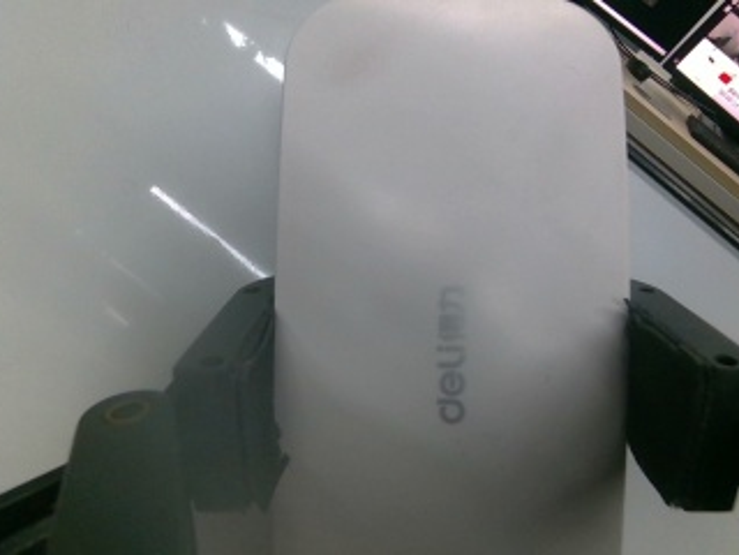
Find a white eraser. Give the pixel, then the depth in m. Not visible? Then just say "n/a". Answer: 446,264, 0.083 metres
Please tell me the depth of the surface at 488,398 as seen from the camera. Answer: 0.082 metres.
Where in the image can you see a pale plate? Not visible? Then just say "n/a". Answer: n/a
Estimate the distance between the camera and the surface at 506,35. Answer: 0.087 metres.
